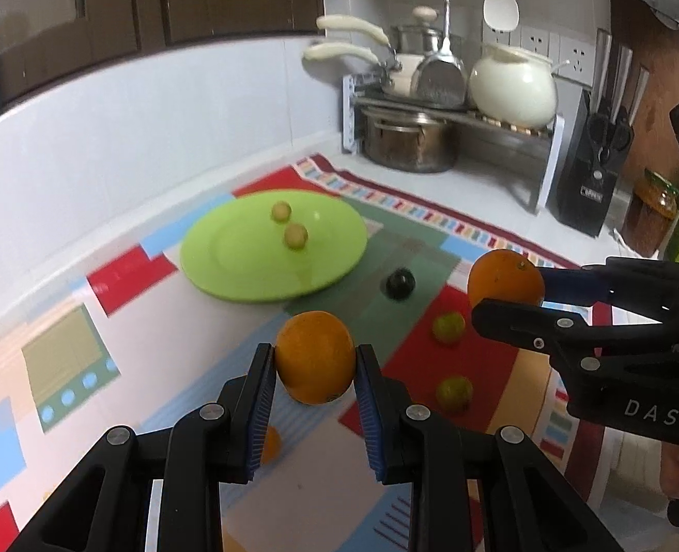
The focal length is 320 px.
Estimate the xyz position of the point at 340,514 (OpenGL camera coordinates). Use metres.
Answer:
(0.004, -0.150, -0.159)

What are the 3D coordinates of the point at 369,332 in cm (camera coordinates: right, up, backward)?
(2.6, -4.9, -27.6)

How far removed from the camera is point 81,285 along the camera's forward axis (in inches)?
11.36

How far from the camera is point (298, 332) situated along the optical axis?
10.9 centimetres

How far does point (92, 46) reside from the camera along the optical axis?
0.753ft

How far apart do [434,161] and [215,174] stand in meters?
0.376

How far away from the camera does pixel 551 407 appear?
20.7 centimetres

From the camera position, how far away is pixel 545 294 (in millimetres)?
145

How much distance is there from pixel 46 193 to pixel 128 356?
8.47 inches

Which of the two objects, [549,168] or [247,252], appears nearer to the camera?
[247,252]

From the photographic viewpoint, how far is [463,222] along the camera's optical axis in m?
0.420

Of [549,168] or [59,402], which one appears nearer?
[59,402]

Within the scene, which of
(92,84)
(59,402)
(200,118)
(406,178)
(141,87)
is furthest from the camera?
(406,178)

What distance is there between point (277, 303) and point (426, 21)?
549 millimetres

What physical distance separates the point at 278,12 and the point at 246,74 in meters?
0.189

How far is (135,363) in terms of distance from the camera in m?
0.237

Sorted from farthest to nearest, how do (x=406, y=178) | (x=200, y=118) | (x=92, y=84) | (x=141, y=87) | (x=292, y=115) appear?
(x=406, y=178), (x=292, y=115), (x=200, y=118), (x=141, y=87), (x=92, y=84)

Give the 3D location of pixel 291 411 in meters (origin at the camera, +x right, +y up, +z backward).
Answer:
(-0.034, -0.100, -0.216)

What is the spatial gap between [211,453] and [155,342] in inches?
9.46

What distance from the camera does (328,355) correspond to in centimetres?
10.3

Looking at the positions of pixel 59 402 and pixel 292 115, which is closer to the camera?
pixel 59 402

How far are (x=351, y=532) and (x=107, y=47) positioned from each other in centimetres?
56.1

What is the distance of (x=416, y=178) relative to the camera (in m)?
0.537
